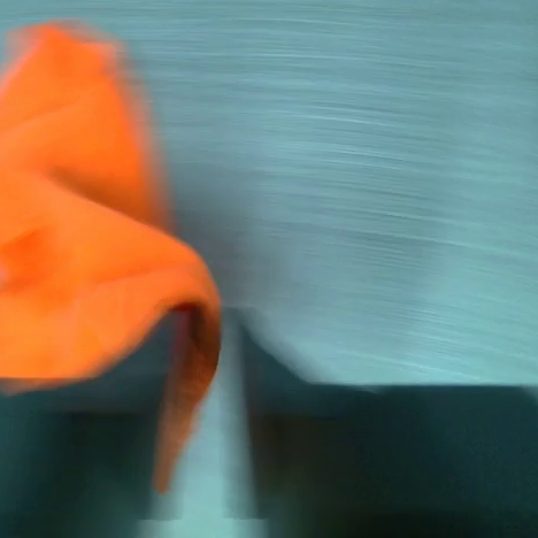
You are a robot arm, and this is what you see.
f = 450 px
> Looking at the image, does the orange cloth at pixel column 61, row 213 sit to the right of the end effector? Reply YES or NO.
NO
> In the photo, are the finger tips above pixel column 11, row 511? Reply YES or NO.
YES
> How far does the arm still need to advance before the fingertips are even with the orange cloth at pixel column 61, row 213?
13.6 centimeters
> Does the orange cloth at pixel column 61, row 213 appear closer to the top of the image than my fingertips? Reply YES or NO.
YES
